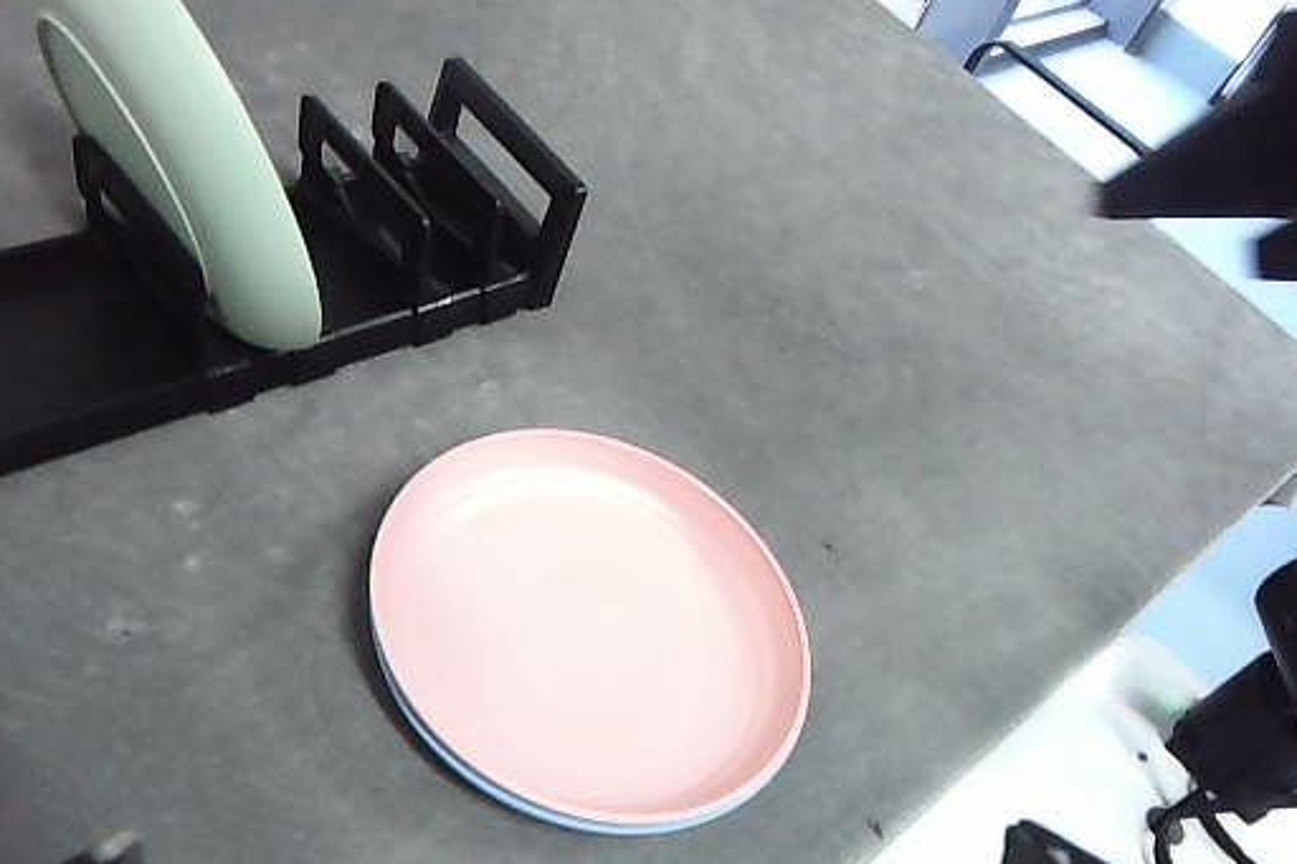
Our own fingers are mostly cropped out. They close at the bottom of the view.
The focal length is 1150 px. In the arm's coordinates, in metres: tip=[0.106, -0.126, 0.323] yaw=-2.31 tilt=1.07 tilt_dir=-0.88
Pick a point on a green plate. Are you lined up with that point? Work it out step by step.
Green plate: pixel (181, 155)
Where the gripper would land if it went straight down: below the image
Gap right in the image ≈ -0.114 m
Gap up in the image ≈ 0.331 m
Image right, in the arm's axes = (cos(yaw), sin(yaw)) = (cos(-2.31), sin(-2.31)) = (-0.674, -0.739)
Image up, in the arm's axes = (-sin(yaw), cos(yaw)) = (0.739, -0.674)
Move = gap right * image right + gap up * image up = -0.114 * (-0.674, -0.739) + 0.331 * (0.739, -0.674) = (0.321, -0.139) m
Target = tip + move = (0.106, -0.126) + (0.321, -0.139) = (0.427, -0.265) m
Length of the move = sqrt(0.321^2 + (-0.139)^2) = 0.350 m
Lined up (within 0.02 m)? 0.350 >= 0.02, so no
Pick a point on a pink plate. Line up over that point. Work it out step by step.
Pink plate: pixel (588, 624)
Where the gripper would land if it went straight down: below the image
Gap right in the image ≈ 0.078 m
Gap up in the image ≈ 0.268 m
Image right, in the arm's axes = (cos(yaw), sin(yaw)) = (cos(-2.31), sin(-2.31)) = (-0.674, -0.739)
Image up, in the arm's axes = (-sin(yaw), cos(yaw)) = (0.739, -0.674)
Move = gap right * image right + gap up * image up = 0.078 * (-0.674, -0.739) + 0.268 * (0.739, -0.674) = (0.145, -0.238) m
Target = tip + move = (0.106, -0.126) + (0.145, -0.238) = (0.251, -0.364) m
Length of the move = sqrt(0.145^2 + (-0.238)^2) = 0.279 m
Lined up to begin with (within 0.02 m)? 0.279 >= 0.02, so no
